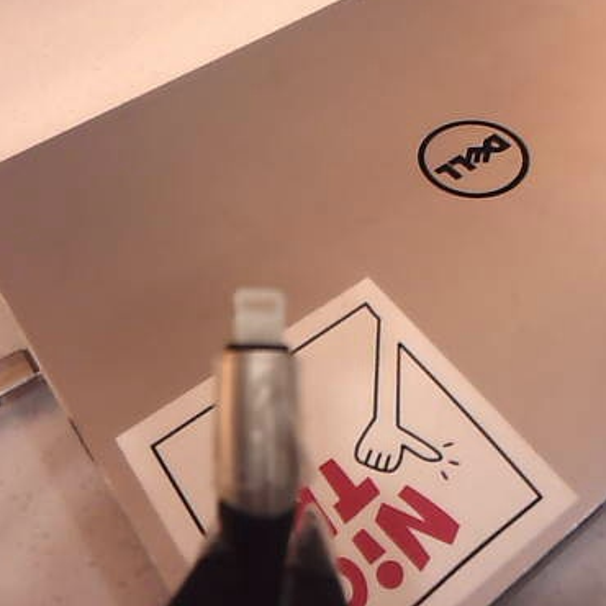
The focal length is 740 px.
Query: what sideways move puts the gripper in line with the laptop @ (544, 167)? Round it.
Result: 0.08 m right
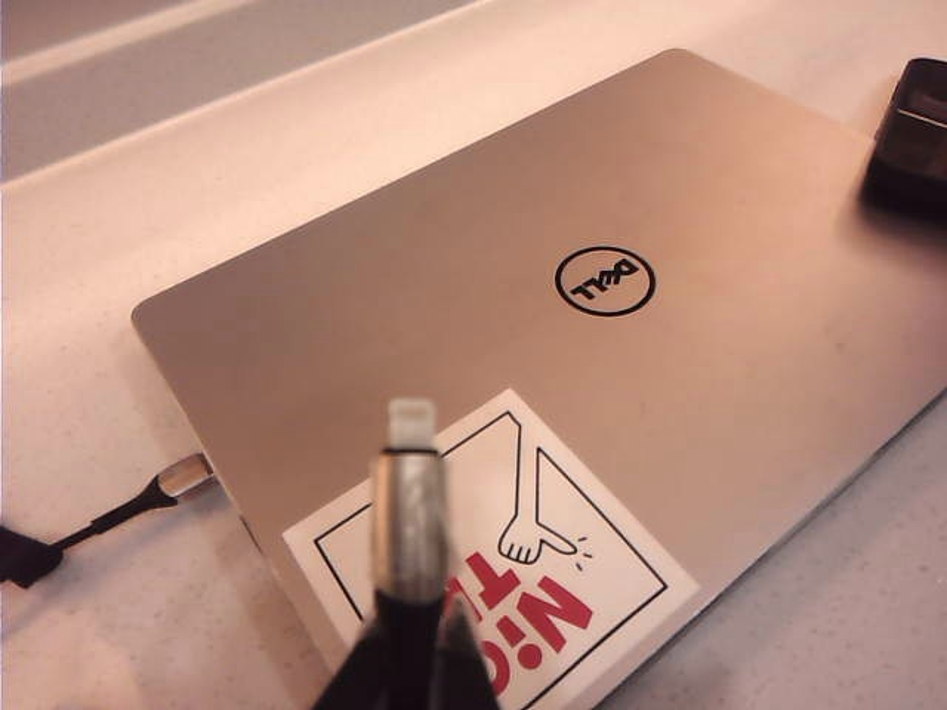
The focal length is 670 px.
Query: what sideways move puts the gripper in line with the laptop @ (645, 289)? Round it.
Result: 0.07 m right
